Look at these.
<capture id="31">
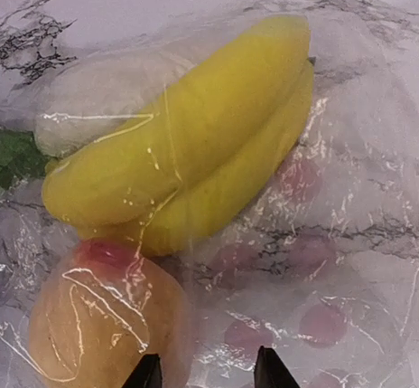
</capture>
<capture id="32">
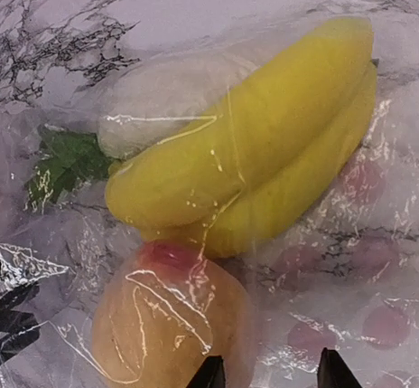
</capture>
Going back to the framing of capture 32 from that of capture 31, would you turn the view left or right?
left

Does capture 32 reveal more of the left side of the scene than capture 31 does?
yes

